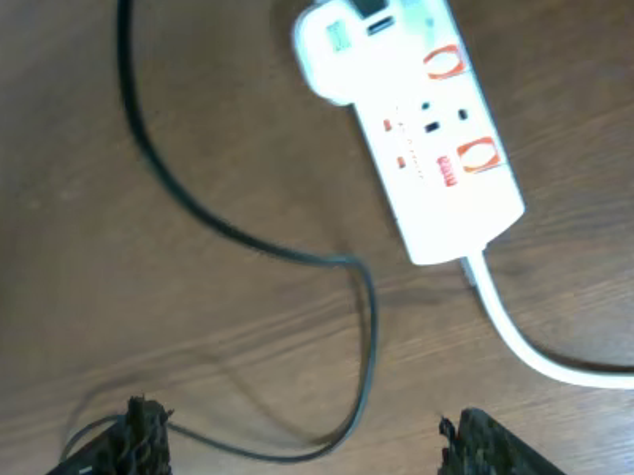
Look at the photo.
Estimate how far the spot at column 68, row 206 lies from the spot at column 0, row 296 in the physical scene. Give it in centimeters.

10

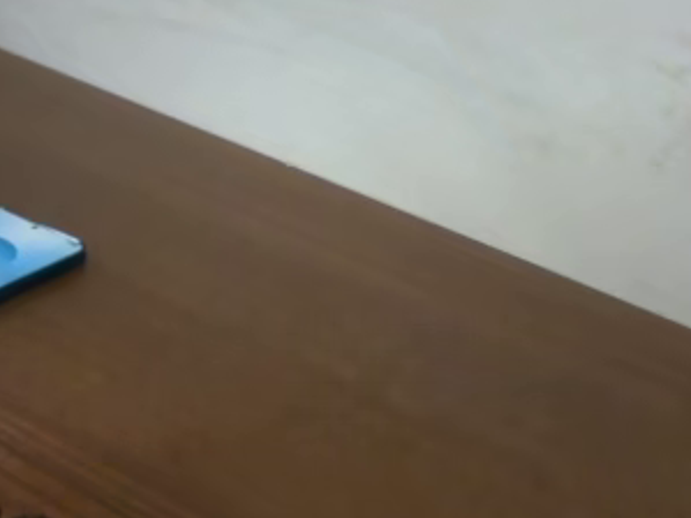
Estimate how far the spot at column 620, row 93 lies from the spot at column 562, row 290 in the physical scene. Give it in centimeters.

16

